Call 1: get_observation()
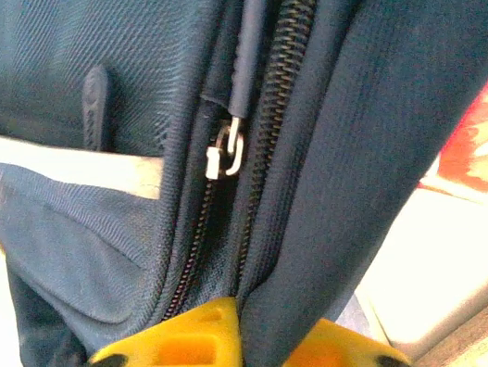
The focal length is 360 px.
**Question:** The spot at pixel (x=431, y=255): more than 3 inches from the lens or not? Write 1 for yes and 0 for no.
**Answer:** 1

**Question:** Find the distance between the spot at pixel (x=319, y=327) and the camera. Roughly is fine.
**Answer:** 3 inches

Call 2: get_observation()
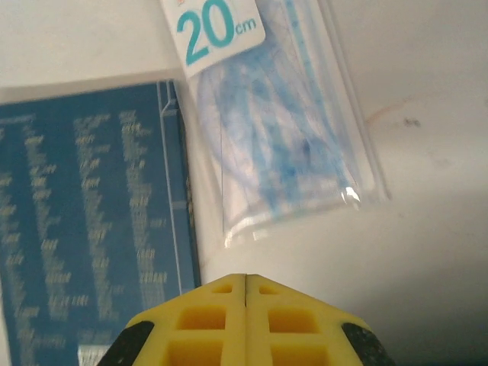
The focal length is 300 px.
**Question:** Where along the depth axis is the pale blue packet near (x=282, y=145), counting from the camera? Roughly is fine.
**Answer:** 6 inches

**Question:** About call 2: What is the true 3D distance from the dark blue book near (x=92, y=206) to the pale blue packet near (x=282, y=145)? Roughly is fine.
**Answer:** 5 inches

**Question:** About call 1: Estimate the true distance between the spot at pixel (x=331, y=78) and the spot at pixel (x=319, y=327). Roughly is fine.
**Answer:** 2 inches

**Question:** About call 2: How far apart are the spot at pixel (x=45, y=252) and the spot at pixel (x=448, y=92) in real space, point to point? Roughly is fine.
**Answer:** 9 inches

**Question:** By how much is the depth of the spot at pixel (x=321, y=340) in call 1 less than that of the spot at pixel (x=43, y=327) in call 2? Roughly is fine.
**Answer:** 5 inches

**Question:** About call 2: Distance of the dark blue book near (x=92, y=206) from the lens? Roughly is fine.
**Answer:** 7 inches

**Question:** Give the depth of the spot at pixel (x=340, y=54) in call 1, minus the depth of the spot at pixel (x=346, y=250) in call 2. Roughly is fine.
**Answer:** -3 inches

